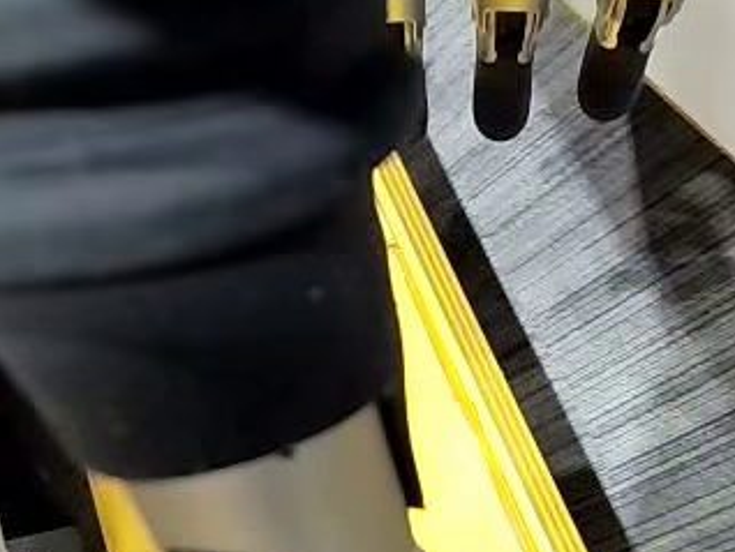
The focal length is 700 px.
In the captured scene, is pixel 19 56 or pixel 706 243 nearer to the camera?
pixel 19 56

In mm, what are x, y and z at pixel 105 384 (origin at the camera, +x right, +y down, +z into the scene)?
(-23, 9, 65)

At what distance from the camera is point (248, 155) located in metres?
0.056

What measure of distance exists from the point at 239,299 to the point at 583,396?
1.964ft

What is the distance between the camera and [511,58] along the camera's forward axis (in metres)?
0.154

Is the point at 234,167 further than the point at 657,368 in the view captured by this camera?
No

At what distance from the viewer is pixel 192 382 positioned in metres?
0.064

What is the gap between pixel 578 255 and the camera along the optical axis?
60.8 cm

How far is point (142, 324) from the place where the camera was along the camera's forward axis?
0.062m

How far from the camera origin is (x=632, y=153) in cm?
57.6

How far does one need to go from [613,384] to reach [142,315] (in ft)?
1.938

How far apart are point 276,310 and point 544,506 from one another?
0.458 meters

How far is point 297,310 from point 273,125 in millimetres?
17

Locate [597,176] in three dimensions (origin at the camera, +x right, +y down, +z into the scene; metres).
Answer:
(0.204, -0.088, 0.593)

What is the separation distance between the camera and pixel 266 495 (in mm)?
71

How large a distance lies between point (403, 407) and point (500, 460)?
0.413 m

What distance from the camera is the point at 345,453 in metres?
0.072

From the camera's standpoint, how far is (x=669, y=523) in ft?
1.868

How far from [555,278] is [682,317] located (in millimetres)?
118

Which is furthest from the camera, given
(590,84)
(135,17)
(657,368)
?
(657,368)

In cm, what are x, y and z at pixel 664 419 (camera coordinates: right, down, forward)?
(25.3, 12.3, 56.9)

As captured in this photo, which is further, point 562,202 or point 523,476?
point 562,202

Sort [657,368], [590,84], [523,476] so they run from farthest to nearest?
[657,368] → [523,476] → [590,84]
